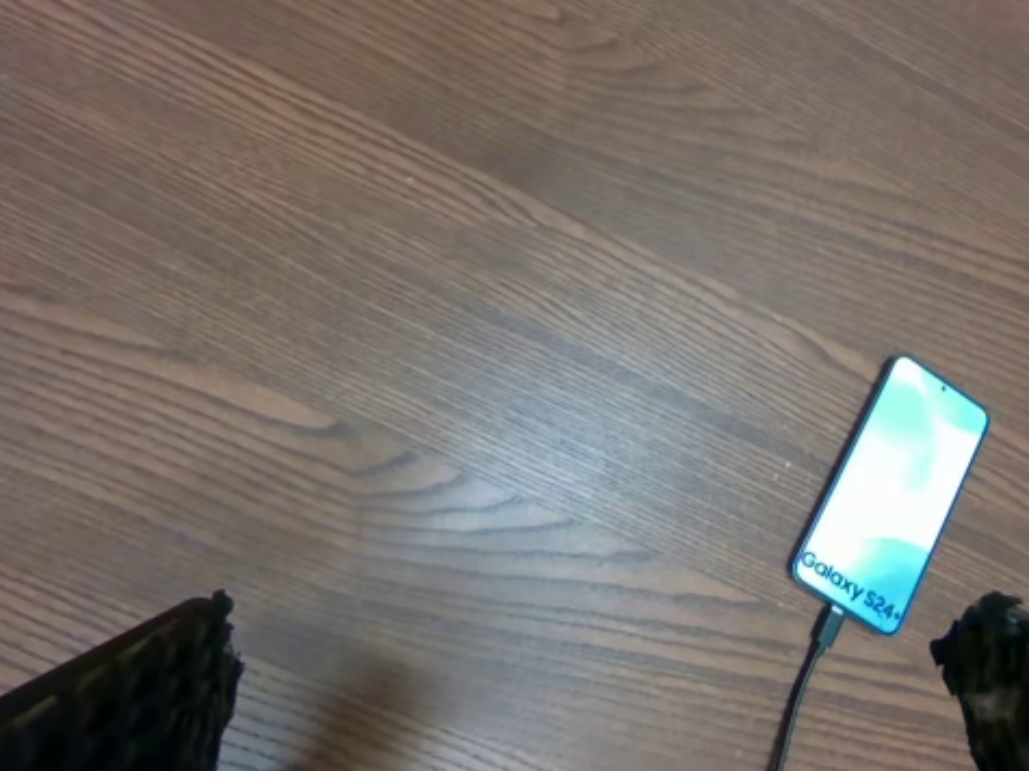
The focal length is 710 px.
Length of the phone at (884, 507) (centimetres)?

15.4 centimetres

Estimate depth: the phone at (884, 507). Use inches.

16.4 inches

